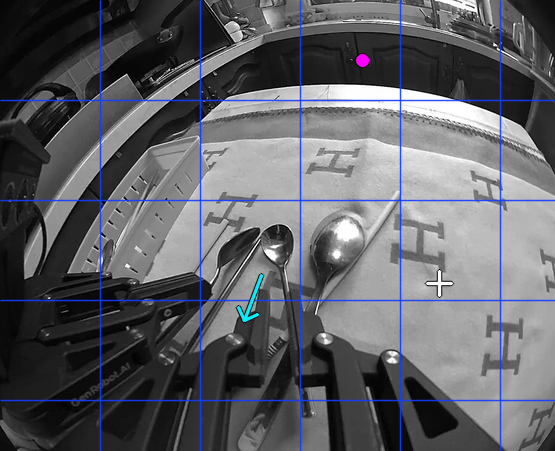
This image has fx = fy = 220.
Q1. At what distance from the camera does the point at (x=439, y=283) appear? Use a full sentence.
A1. Along the camera's viewing axis, the point at (x=439, y=283) is 12.1 centimetres out.

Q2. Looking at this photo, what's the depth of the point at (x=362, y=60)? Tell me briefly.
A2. The point at (x=362, y=60) is at a depth of 59.5 centimetres.

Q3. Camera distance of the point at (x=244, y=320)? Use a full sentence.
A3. The z-distance from the camera to the point at (x=244, y=320) is 9.5 centimetres.

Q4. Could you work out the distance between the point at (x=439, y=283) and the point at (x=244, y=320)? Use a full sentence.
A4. In the real scene, the point at (x=439, y=283) and the point at (x=244, y=320) are separated by 13.2 centimetres, point to point.

